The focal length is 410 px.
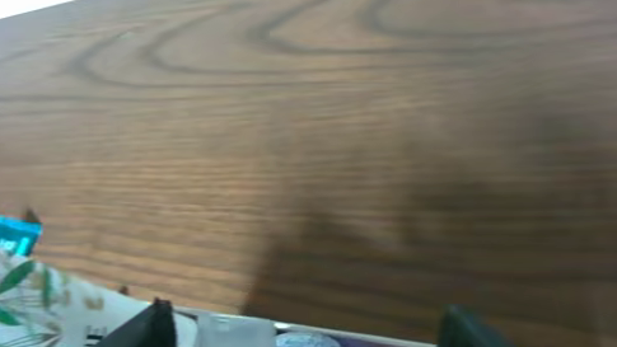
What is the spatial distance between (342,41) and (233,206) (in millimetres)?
147

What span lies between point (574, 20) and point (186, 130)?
0.905ft

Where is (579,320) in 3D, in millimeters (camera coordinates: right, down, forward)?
(128, 70, 192)

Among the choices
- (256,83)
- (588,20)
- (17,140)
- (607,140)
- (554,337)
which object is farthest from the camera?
(17,140)

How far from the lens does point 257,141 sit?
11.63 inches

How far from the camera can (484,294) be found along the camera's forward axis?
0.21 m

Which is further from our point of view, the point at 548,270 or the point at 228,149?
the point at 228,149

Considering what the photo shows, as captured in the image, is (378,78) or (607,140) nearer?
(607,140)

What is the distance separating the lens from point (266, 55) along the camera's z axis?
0.33m

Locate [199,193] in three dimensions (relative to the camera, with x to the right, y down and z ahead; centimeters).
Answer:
(-7.7, 1.5, 29.2)

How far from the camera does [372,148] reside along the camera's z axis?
0.27m

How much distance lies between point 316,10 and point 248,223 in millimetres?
180

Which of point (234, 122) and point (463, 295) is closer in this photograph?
point (463, 295)

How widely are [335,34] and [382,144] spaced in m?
0.10

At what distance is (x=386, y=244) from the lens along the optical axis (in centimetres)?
23.6

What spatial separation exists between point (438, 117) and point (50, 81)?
1.217 ft

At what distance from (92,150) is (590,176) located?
0.36 metres

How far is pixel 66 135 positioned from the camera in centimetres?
36.4

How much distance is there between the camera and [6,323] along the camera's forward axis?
0.09m

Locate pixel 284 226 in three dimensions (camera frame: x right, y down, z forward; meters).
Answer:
(-0.015, 0.034, 0.260)

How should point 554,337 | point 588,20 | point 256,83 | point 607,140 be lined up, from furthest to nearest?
point 256,83 > point 588,20 > point 607,140 > point 554,337

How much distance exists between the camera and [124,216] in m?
0.30

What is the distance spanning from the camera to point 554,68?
25.1 centimetres
